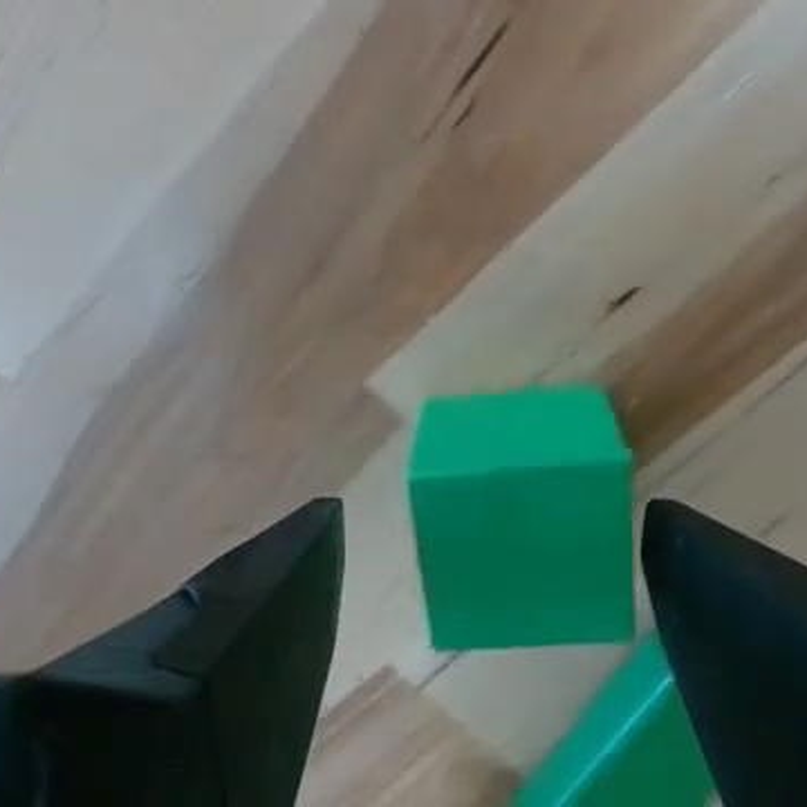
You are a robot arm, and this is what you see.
wrist camera vertical offset from the gripper's centerline to the green cube at pixel (x=518, y=521)
=> up 0.6 centimetres
what depth is the green cube at pixel (x=518, y=521) at
(1) 22.4 centimetres
(2) 10.2 centimetres
=> 2
Estimate how far the green cube at pixel (x=518, y=521) sits to the left or right of the gripper tips.
=> right 0.1 centimetres
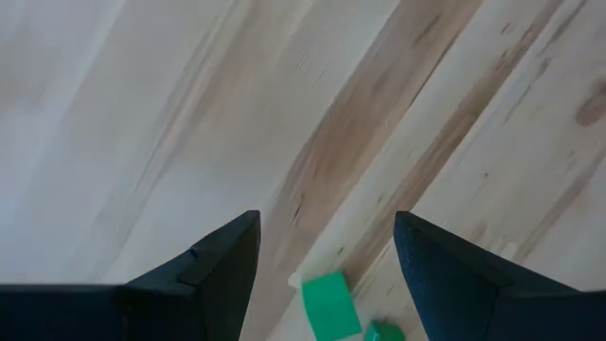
wrist camera vertical offset from the gripper's centerline to the green cube at pixel (x=329, y=303)
(1) up 9.0 centimetres
(2) down 9.0 centimetres
=> 2
what depth is the green cube at pixel (x=329, y=303) at
(1) 31.1 centimetres
(2) 12.3 centimetres
(3) 19.5 centimetres
=> 3
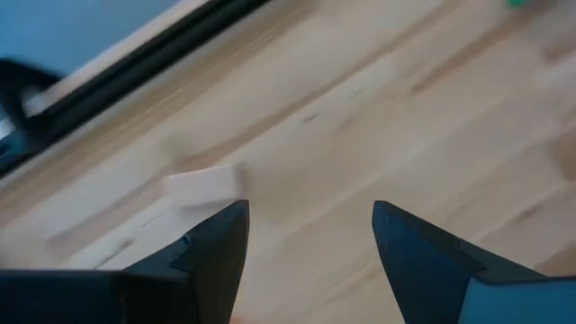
what depth is the tan block at pixel (x=202, y=185) at
(1) 49.1 centimetres
(2) 24.5 centimetres
=> 2
